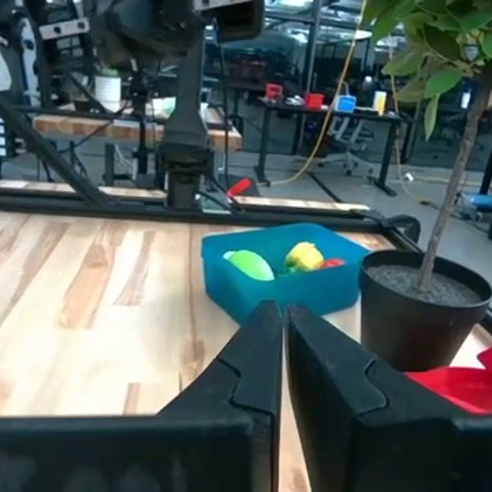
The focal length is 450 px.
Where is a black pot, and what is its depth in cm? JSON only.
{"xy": [424, 308], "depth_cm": 36.3}
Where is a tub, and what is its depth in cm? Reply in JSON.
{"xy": [280, 279], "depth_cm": 44.4}
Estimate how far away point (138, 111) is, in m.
1.739
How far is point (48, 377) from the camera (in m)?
0.370
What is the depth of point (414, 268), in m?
0.464
